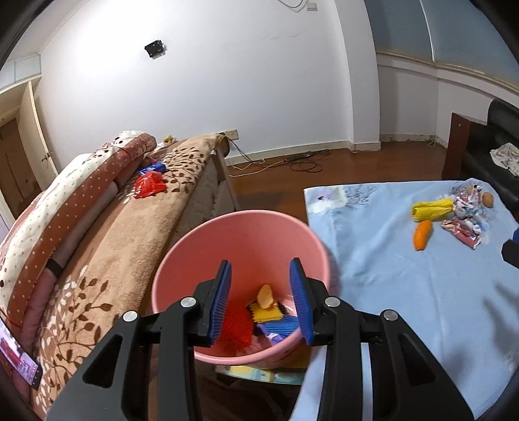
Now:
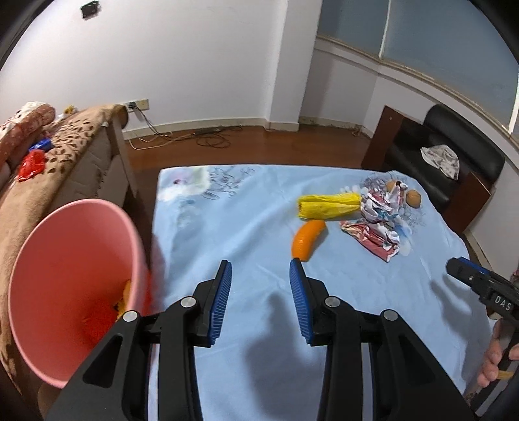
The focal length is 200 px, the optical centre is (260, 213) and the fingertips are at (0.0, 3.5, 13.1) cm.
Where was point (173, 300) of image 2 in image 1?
[346, 278]
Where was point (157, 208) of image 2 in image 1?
[310, 218]
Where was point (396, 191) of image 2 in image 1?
[474, 192]
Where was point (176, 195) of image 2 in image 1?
[326, 208]
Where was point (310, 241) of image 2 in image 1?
[424, 236]
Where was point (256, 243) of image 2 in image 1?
[390, 239]
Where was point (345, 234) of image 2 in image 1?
[444, 231]
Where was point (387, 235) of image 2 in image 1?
[472, 228]
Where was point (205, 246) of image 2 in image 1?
[358, 242]
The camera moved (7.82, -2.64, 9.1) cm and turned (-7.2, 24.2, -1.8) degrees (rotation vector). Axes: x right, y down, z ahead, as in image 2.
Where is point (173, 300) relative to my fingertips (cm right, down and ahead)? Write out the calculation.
In image 1: (346, 278)
Lens distortion: too large to triangulate
Depth by eye ≈ 15.1 cm
Right of the camera ≈ -7.6 cm
Down from the camera ≈ 7.6 cm
Offset = (right, down, depth) − fingertips = (-7.6, 7.6, 15.1) − (0.0, 3.5, 13.1) = (-7.6, 4.1, 2.0) cm
Between the fingers? no
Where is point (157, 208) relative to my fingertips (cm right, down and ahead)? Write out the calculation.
In image 1: (310, 218)
Lens distortion: too large to triangulate
Depth by eye ≈ 23.4 cm
Right of the camera ≈ -13.3 cm
Down from the camera ≈ -0.6 cm
Offset = (right, down, depth) − fingertips = (-13.3, -0.6, 23.4) − (0.0, 3.5, 13.1) = (-13.3, -4.1, 10.3) cm
Between the fingers? no
